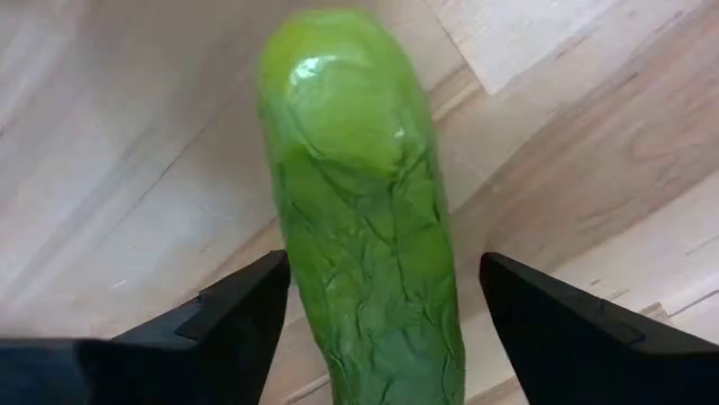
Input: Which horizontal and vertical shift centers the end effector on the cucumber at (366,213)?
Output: Lining the jaws up with the cucumber at (366,213) requires a translation of 0.4 inches to the left and 1.0 inches up.
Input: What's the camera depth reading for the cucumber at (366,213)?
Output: From the lens, the cucumber at (366,213) is about 3.3 inches away.
